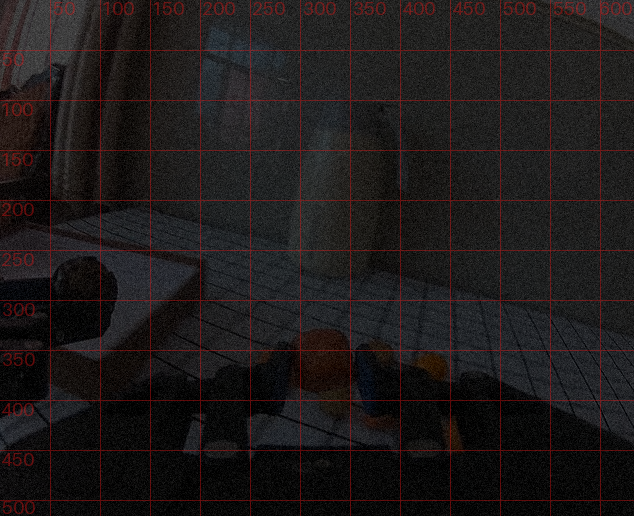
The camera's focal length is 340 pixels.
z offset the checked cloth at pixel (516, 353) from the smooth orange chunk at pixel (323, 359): 9.6 inches
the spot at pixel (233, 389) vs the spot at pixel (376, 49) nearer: the spot at pixel (233, 389)
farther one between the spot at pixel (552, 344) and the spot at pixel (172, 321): the spot at pixel (552, 344)
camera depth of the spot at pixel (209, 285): 17.1 inches
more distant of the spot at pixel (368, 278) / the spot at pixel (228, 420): the spot at pixel (368, 278)
